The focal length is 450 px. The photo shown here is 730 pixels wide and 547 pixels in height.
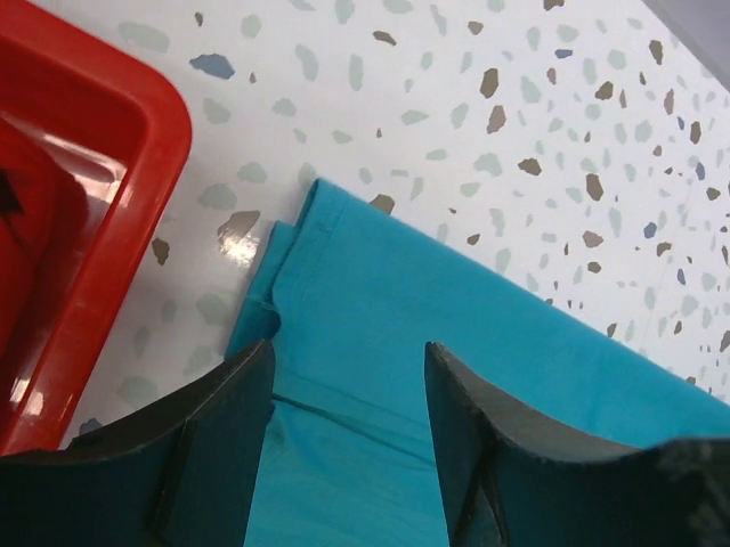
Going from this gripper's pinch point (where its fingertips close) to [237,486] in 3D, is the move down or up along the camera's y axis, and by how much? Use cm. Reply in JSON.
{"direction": "down", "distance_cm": 2.6}

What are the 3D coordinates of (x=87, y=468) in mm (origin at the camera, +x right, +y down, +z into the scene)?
(-32, 22, 49)

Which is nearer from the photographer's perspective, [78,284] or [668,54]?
[78,284]

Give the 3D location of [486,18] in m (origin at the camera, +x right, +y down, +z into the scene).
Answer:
(0.071, -0.162, 0.276)

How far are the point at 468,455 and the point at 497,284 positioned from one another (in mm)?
209

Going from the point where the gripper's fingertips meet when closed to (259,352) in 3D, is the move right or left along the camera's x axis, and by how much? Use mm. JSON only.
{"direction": "left", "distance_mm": 24}

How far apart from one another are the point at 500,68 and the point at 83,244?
0.255 meters

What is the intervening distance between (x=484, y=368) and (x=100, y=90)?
244mm

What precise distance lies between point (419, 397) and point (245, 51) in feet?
0.686

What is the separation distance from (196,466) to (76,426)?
156mm

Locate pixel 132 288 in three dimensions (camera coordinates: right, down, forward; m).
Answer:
(-0.110, 0.005, 0.203)

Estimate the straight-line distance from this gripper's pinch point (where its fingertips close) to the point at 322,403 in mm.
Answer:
103

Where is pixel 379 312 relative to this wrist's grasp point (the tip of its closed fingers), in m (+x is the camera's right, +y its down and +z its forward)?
(0.012, -0.004, 0.104)

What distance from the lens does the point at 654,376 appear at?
0.350m

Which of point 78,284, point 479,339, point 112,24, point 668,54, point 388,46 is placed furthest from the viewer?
point 668,54

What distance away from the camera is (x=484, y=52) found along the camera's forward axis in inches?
10.87

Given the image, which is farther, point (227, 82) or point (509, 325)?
point (509, 325)

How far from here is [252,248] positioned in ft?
0.736

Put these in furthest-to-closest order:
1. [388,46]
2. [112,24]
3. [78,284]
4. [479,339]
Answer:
1. [479,339]
2. [388,46]
3. [112,24]
4. [78,284]

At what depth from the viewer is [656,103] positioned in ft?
1.131

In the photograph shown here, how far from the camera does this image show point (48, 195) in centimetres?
15.7

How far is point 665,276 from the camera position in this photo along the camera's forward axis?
36.0 cm

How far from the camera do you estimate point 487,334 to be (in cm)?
28.3

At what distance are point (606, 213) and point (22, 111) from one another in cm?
34.6

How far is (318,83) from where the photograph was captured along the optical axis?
23.4cm

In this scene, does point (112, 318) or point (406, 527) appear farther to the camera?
point (406, 527)

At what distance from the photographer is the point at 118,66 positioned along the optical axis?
0.129m
